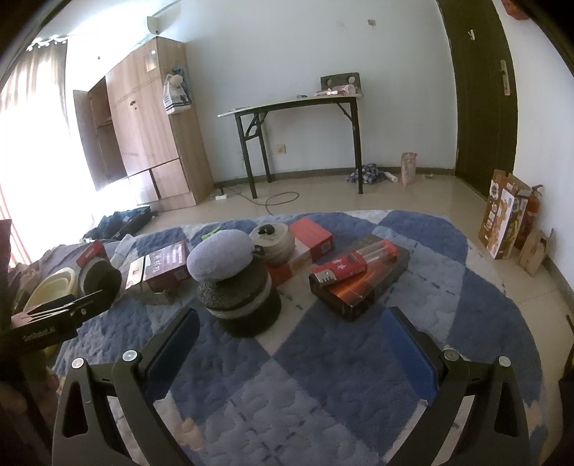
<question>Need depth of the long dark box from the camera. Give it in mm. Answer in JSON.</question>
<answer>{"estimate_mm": 182}</answer>
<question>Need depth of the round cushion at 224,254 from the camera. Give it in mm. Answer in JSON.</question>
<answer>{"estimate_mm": 184}</answer>
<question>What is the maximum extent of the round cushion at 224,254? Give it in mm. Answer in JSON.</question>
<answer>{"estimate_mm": 63}</answer>
